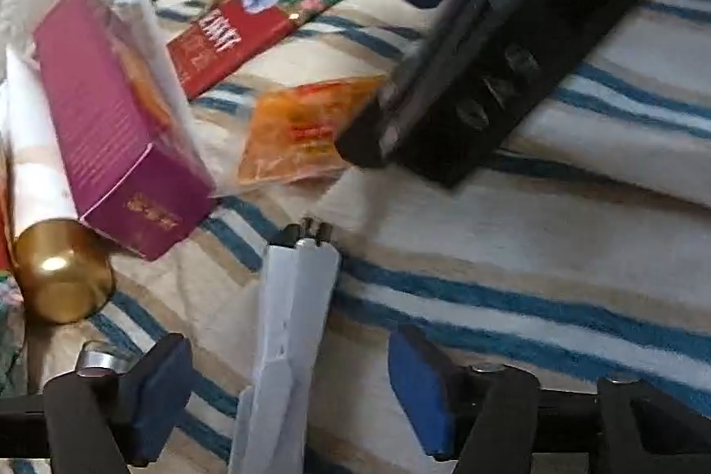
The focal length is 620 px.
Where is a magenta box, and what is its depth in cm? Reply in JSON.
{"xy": [142, 187], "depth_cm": 21.0}
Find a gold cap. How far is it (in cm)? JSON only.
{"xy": [64, 272], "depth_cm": 20.6}
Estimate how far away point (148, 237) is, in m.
0.224
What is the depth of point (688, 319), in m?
0.111
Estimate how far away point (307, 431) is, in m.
0.143
